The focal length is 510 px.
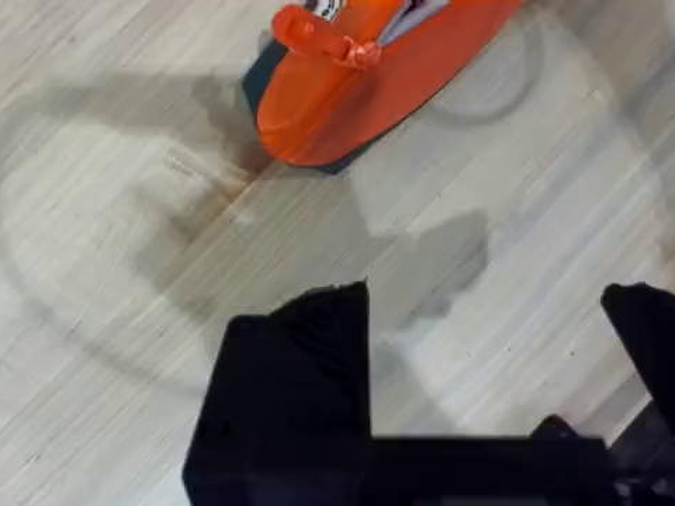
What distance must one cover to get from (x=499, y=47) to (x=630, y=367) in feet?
0.911

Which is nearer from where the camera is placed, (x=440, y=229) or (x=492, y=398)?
(x=440, y=229)

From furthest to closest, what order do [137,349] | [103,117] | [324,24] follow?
[137,349] → [103,117] → [324,24]

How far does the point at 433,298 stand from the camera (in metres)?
0.357

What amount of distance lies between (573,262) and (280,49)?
0.843 ft

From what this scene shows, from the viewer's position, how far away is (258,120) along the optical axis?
28.6 cm

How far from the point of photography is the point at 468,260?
0.358 m

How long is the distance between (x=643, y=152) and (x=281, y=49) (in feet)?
0.909

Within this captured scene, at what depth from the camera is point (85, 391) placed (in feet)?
1.036

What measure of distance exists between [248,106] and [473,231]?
0.171 meters

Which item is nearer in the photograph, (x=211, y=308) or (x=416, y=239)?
(x=211, y=308)

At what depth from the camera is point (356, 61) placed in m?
0.226

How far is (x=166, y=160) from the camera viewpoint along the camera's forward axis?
0.993 ft

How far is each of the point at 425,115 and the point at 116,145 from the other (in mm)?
187

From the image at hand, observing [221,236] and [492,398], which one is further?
[492,398]

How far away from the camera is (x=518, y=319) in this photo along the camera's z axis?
1.231 ft

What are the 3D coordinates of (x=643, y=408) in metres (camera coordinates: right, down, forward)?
(0.261, 0.132, 0.419)

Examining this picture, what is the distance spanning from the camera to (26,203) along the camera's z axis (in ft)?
0.955

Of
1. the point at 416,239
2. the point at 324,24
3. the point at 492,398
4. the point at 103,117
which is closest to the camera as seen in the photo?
the point at 324,24

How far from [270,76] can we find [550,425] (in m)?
0.328

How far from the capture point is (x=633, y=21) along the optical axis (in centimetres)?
35.3

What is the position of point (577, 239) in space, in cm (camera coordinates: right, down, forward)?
(18.1, -1.0, 37.5)

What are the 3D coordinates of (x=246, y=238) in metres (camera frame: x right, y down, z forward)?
(-0.055, -0.009, 0.321)
